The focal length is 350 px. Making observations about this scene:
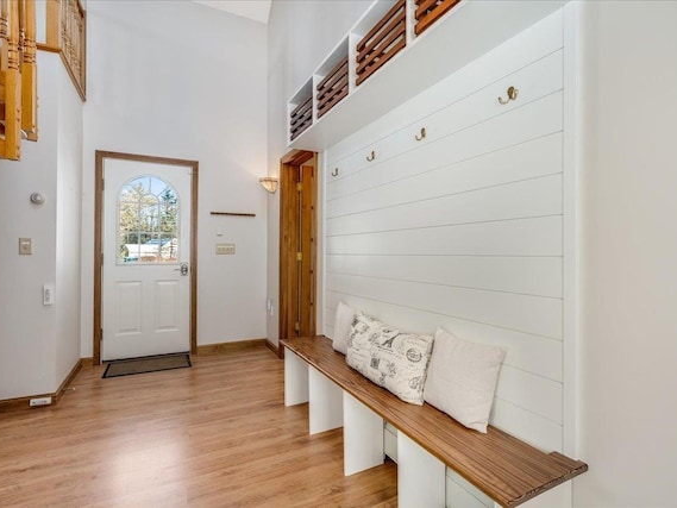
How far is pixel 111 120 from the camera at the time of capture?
3.66 m

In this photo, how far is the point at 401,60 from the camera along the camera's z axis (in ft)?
4.97

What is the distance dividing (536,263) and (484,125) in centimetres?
62

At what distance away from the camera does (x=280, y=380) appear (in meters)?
3.26

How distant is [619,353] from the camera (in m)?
1.07

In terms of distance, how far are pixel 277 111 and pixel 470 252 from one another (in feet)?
10.7

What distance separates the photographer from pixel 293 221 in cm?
385

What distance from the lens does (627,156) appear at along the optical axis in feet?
3.43

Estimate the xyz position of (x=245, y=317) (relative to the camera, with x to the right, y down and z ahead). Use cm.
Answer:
(-114, 77, 430)

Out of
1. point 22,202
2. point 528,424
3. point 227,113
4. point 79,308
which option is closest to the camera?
point 528,424

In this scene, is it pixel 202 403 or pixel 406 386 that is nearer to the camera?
pixel 406 386

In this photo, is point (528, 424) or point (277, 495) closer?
point (528, 424)

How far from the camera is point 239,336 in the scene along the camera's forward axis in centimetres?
426

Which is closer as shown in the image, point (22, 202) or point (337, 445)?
point (337, 445)

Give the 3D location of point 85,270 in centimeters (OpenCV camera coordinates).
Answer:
(-257, 17, 353)

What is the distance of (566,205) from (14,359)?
362 cm

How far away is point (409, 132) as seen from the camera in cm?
194

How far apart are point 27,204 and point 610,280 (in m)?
3.56

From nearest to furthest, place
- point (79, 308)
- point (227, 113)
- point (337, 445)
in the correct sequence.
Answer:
point (337, 445)
point (79, 308)
point (227, 113)

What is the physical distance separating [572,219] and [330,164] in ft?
6.49

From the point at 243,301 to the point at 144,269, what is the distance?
3.74 ft

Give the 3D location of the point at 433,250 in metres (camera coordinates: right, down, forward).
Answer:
(0.47, -0.02, 1.78)

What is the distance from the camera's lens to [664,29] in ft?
3.20
